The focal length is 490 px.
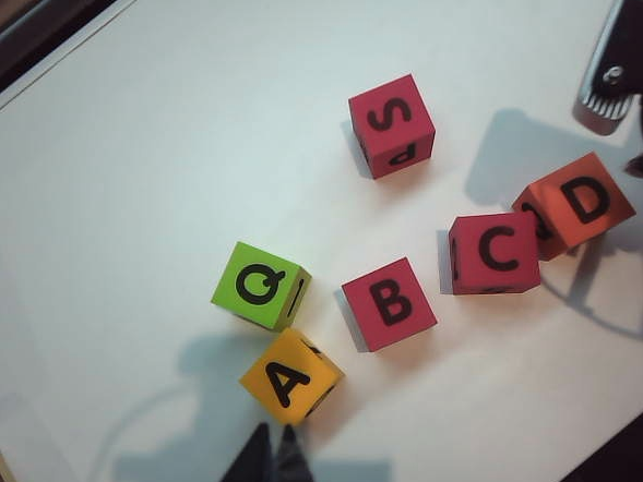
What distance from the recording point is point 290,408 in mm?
334

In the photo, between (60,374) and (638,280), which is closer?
(638,280)

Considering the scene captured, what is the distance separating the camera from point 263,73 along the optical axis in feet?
1.459

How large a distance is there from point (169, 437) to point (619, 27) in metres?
0.395

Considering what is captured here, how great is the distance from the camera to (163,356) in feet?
1.332

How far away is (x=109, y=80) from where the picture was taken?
18.39 inches

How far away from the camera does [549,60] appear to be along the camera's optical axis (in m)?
0.408

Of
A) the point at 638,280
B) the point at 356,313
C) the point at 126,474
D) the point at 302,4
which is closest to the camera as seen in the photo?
the point at 356,313

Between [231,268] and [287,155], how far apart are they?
0.120 m

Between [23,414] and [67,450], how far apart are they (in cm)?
5.0

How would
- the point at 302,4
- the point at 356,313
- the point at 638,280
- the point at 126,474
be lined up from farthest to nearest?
the point at 302,4 → the point at 126,474 → the point at 638,280 → the point at 356,313

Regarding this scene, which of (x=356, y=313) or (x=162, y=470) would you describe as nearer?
(x=356, y=313)

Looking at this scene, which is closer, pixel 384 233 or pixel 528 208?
pixel 528 208

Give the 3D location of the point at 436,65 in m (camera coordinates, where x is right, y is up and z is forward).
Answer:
(0.097, 0.148, 0.422)

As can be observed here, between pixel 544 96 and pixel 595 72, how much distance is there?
0.186m

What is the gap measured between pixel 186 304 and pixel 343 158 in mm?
179

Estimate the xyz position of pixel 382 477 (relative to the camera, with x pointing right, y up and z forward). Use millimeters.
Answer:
(45, -173, 363)

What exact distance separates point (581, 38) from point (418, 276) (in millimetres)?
238

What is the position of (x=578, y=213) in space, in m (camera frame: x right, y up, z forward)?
(0.171, 0.019, 0.332)

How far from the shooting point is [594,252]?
37.3 cm

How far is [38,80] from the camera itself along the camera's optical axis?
1.571 ft

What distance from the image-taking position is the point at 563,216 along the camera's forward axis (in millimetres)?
332

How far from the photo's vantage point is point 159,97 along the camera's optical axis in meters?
0.455
